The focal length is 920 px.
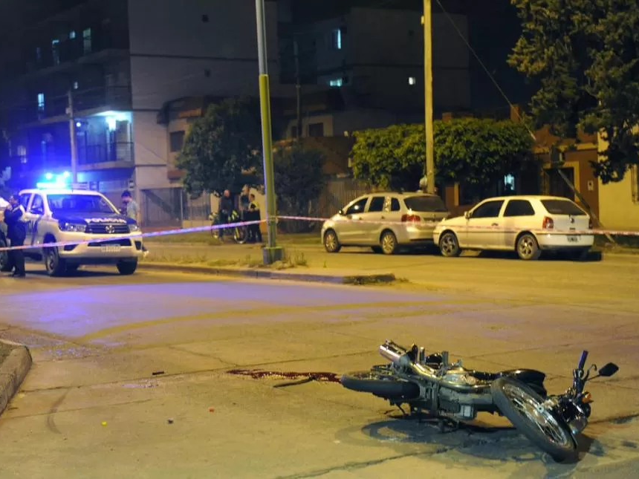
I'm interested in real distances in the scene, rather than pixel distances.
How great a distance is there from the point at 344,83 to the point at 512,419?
50.4 metres

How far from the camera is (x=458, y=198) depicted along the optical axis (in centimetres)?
3700

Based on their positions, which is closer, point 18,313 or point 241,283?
point 18,313

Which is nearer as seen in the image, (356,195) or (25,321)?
(25,321)

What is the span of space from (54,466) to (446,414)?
2.59m

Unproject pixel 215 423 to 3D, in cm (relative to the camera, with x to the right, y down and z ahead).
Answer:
(-77, 136, 680)

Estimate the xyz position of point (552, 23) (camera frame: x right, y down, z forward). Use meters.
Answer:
(5.97, -5.54, 23.67)

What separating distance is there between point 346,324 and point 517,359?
290cm

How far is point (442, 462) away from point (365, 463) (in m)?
0.48

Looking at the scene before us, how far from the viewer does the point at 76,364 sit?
9.29 m

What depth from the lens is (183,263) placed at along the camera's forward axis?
69.5 ft

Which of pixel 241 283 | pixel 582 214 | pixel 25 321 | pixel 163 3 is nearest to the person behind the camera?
pixel 25 321

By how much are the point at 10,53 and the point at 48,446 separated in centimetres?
6527

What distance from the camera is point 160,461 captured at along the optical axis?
231 inches

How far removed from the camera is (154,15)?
53174 millimetres

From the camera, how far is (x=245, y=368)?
878 centimetres

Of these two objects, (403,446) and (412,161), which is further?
(412,161)

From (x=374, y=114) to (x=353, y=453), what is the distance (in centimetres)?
4445

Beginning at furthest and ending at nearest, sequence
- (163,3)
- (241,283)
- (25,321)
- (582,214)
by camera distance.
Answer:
1. (163,3)
2. (582,214)
3. (241,283)
4. (25,321)

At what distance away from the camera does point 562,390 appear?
754cm

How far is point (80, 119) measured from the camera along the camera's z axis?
57835mm

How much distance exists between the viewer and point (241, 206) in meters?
37.7

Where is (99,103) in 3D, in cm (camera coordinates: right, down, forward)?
(-1309, -811, 5497)
